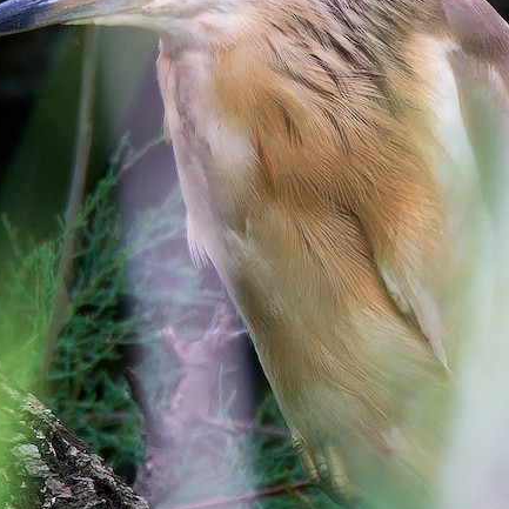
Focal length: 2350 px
How far apart, point to point, are the small twig at (74, 199) and the heron at (393, 220)? I need it in millimeters. No need to be exact. 99
Now find how far the surface at (486, 255) is from the surface at (313, 464). I need it in millimeters. No need to be exact. 96
how far away is the heron at (393, 220) from the camera in this shot
I need it in millimeters. No need to be exact. 715
